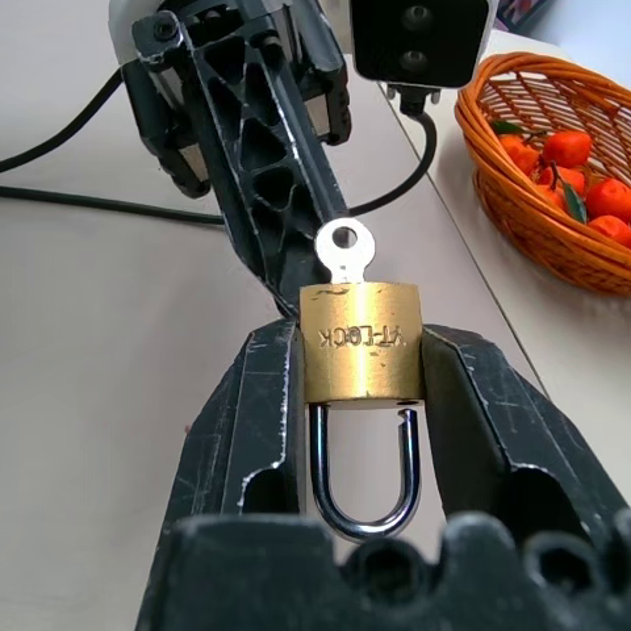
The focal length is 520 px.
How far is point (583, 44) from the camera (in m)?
0.753
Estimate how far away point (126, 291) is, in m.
0.263
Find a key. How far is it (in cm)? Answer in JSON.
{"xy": [345, 251], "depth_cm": 10.5}
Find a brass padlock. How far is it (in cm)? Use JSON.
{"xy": [359, 338], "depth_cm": 9.4}
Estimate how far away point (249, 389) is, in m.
0.072
